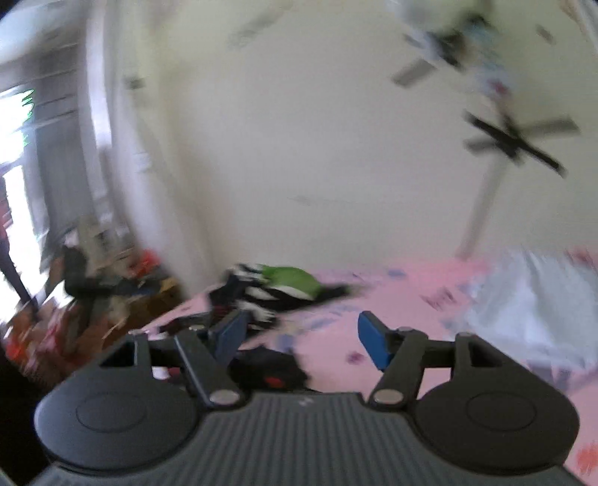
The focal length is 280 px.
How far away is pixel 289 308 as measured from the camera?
58.9cm

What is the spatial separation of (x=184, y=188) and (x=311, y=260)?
608 mm

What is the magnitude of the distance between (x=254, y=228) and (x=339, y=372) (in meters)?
0.57

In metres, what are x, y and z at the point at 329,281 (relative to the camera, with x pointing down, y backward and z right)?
(0.076, -0.723, 0.052)

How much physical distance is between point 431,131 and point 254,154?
0.47 metres

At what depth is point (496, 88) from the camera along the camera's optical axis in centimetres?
30.0

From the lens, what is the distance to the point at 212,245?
1.02 meters

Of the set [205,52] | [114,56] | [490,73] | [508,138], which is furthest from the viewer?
[114,56]

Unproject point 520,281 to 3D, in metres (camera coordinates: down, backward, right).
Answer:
(0.042, -0.324, 0.312)

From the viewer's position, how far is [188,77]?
755 millimetres

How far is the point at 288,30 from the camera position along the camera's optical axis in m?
0.51

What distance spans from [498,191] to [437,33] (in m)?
0.31

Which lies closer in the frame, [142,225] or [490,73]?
[490,73]

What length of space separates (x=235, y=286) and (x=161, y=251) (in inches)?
21.50

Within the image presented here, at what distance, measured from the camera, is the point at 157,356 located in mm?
77

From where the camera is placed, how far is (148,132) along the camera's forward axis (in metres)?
0.89

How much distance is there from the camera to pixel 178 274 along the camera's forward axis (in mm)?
1008

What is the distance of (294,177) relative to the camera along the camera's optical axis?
2.229ft

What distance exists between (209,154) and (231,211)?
20.4cm

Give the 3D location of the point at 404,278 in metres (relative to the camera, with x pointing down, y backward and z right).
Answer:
(0.057, -0.592, 0.211)

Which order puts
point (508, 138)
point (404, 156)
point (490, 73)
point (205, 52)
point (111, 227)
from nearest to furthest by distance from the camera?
point (490, 73)
point (508, 138)
point (404, 156)
point (205, 52)
point (111, 227)

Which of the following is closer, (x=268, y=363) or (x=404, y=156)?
(x=268, y=363)

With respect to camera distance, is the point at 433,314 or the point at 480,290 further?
the point at 433,314
